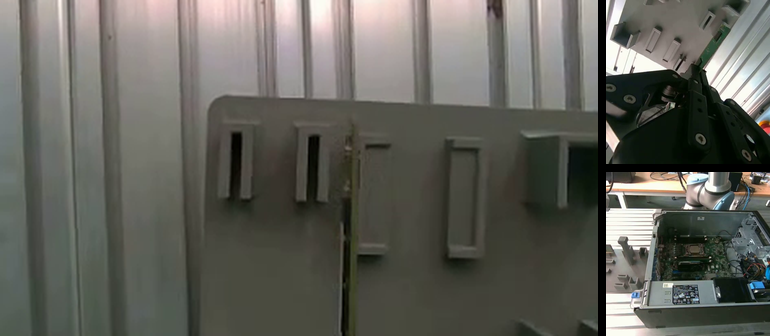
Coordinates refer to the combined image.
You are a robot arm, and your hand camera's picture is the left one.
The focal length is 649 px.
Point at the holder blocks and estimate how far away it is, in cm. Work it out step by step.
Pixel: (463, 201)
Edge pixels: (466, 137), (466, 260)
Span in pixels = 260 − 137 = 123 px
True span ≈ 5.9 cm
Depth = focal length × true span / span in pixels = 649 × 5.9 / 123 = 31.1 cm
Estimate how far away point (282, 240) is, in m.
0.320
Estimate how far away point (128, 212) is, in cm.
32.6
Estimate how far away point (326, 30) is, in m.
0.330
